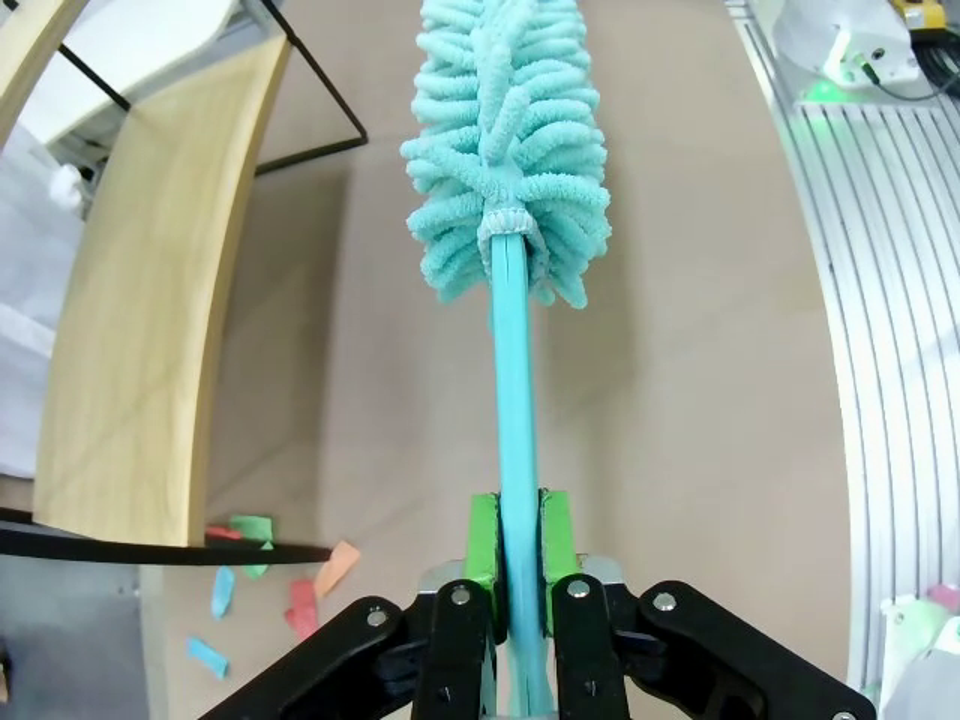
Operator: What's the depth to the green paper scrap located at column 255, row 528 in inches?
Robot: 16.9 inches
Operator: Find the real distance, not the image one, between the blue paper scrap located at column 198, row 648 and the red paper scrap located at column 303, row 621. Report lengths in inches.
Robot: 5.3 inches
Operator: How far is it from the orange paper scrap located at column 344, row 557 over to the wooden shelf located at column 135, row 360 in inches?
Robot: 8.5 inches
